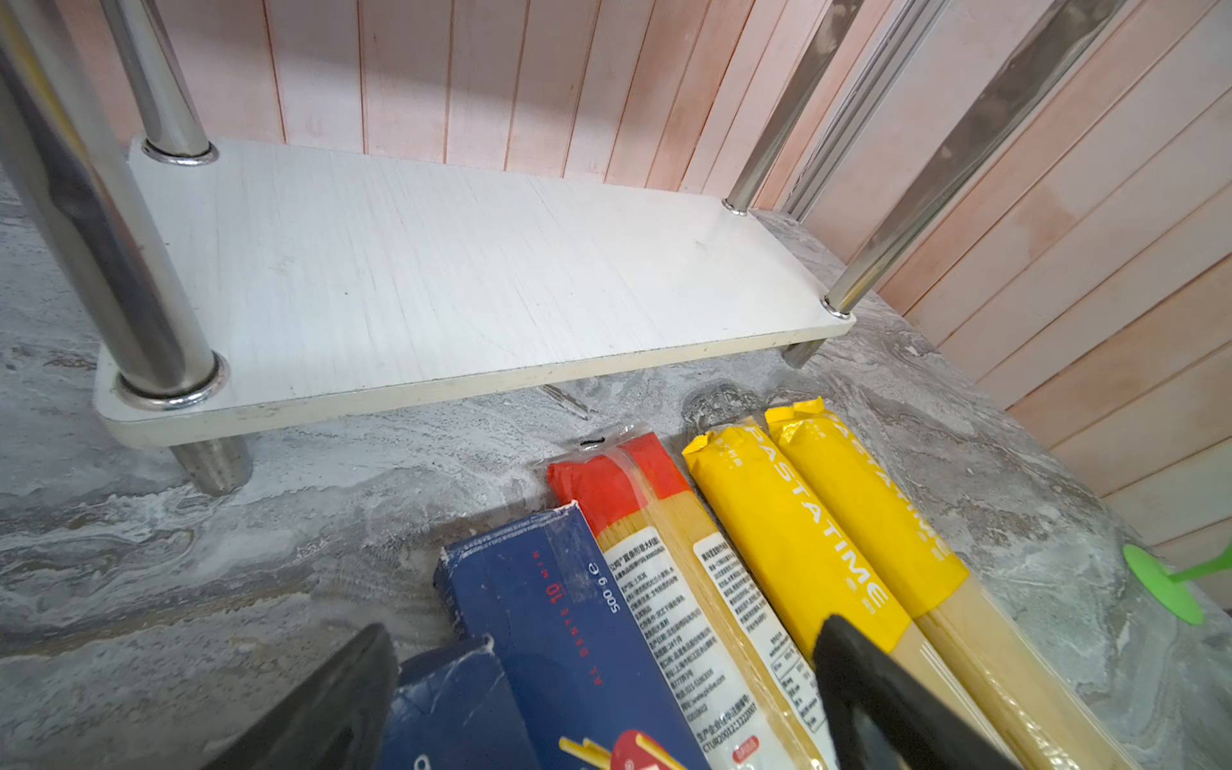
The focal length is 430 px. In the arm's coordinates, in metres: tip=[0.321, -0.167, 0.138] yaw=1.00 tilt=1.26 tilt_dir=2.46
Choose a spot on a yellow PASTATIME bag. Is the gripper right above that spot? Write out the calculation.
Yellow PASTATIME bag: pixel (866, 501)
Where the gripper would land: (524, 729)
Offset right in the picture ≈ 0.241 m
Offset up in the picture ≈ 0.139 m
Picture right, in the arm's axes = (cos(yaw), sin(yaw)) = (cos(1.00), sin(1.00)) = (0.540, 0.841)
Picture up, in the arm's axes = (-sin(yaw), cos(yaw)) = (-0.841, 0.540)
Move = offset right × picture right + offset up × picture up = 0.241 × (0.540, 0.841) + 0.139 × (-0.841, 0.540) = (0.013, 0.278) m
Target = tip + move = (0.321, -0.167) + (0.013, 0.278) = (0.334, 0.111) m
Distance to move = √(0.013² + 0.278²) = 0.278 m
Lined up (within 0.02 m)? 0.278 ≥ 0.02, so no
